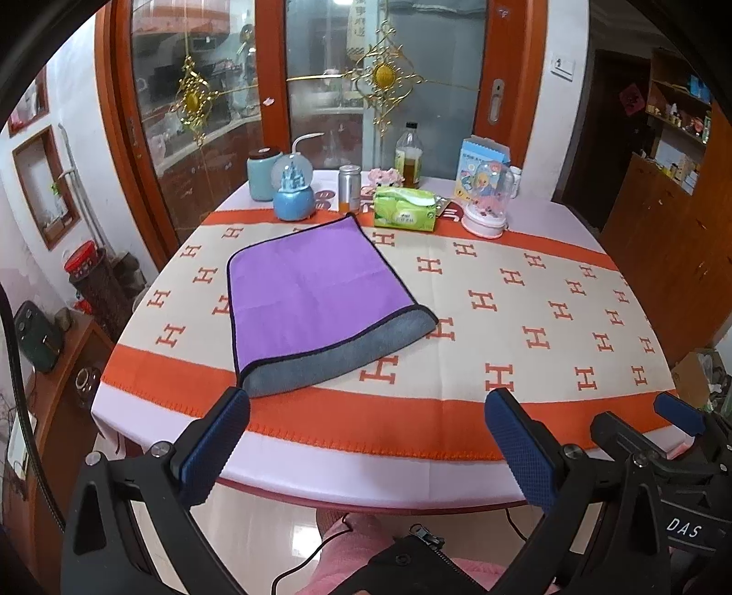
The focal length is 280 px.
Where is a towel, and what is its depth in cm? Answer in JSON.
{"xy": [316, 298], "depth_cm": 45.6}
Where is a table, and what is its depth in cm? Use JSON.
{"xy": [348, 476], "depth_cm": 27.9}
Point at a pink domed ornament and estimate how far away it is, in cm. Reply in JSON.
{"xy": [487, 202], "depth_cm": 55.9}
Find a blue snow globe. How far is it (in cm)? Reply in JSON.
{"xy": [294, 195], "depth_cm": 57.8}
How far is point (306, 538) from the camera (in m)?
0.761
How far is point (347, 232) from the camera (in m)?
0.583
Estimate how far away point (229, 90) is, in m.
0.681
